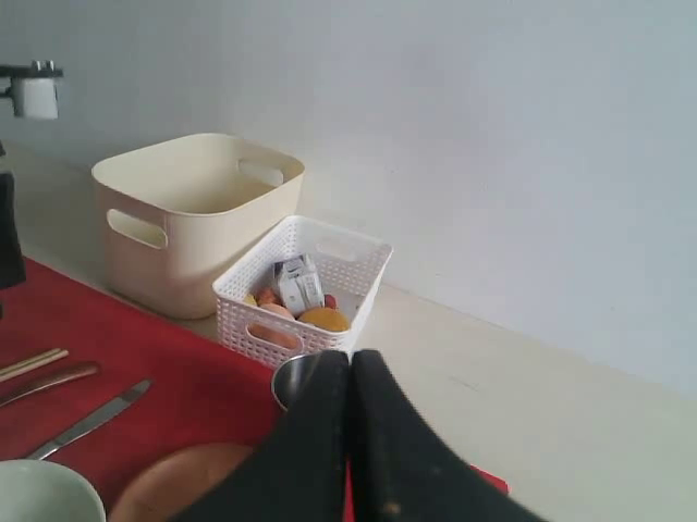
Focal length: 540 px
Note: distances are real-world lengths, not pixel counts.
Query: Work out how far the spot at 277,376 is from the spot at 585,123.
Result: 41.5 cm or so.
Query: Report the depth value at the spot at 508,386.
Result: 62.1 cm.
Query: Tell me the distance from the camera to the spot at 277,376.
Result: I'd estimate 45.3 cm.
Query: distance between the spot at 44,349 and the spot at 508,386?
Result: About 49.6 cm apart.
Query: what is distance of the spot at 585,123 to the camera
Result: The depth is 57.9 cm.
Query: Tell me if the spot at 44,349 is farther away than the spot at 259,90.
Result: No
Query: The spot at 98,77 or the spot at 363,86, farther from camera?
Result: The spot at 98,77, by depth.
Query: how far the spot at 259,90 from the spot at 363,86
Result: The distance is about 15.4 cm.
